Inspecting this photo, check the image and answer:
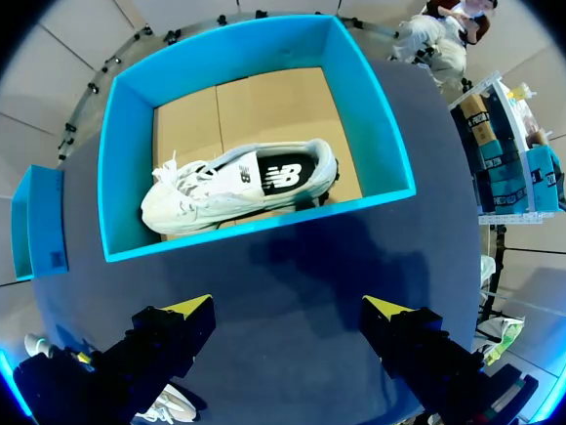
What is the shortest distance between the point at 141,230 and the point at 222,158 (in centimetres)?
18.5

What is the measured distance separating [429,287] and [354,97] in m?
0.372

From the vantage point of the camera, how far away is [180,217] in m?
0.244

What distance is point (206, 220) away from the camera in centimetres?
24.5

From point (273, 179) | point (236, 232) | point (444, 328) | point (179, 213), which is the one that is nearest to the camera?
point (236, 232)

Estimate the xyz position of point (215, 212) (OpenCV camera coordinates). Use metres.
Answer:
(-0.080, -0.001, 0.233)

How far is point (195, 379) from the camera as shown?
0.300m

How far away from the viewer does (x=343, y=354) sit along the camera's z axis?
304mm

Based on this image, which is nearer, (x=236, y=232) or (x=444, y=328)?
(x=236, y=232)

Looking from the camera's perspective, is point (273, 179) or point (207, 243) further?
point (207, 243)

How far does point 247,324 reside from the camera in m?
0.310

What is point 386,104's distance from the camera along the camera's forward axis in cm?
19.2

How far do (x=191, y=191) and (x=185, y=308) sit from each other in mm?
183

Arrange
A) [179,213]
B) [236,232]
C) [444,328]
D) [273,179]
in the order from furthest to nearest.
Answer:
[444,328]
[273,179]
[179,213]
[236,232]

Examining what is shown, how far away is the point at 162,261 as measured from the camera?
0.317m

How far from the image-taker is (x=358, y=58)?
0.201m

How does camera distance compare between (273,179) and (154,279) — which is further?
(154,279)

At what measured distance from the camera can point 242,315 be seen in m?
0.311

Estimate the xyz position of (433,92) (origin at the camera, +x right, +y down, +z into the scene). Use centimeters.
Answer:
(36.9, -30.8, 34.1)

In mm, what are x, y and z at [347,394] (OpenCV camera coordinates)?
(138, 388, 295)

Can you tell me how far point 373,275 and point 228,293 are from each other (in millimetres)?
246

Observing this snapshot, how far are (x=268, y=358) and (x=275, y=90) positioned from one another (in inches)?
19.32

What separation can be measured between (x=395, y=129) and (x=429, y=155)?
22.4 centimetres
